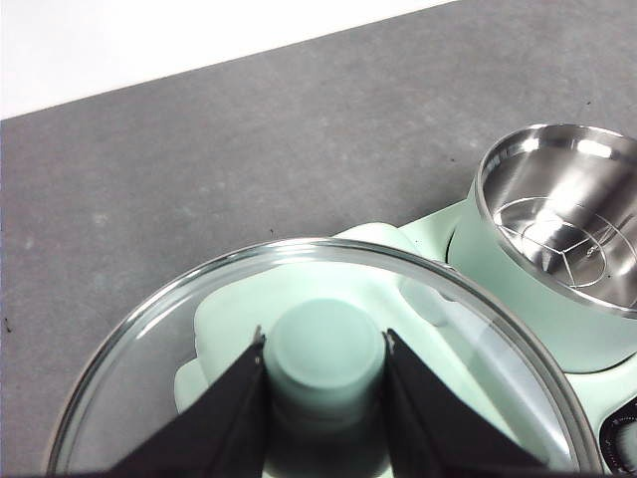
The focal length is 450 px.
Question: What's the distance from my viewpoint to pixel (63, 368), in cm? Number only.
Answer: 34.8

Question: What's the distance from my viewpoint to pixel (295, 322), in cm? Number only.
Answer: 10.8

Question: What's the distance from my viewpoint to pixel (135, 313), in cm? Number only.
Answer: 16.1

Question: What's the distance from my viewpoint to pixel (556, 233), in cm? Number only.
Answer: 35.3

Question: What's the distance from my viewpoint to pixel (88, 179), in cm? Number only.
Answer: 46.6

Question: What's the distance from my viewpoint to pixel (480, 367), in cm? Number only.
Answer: 17.6

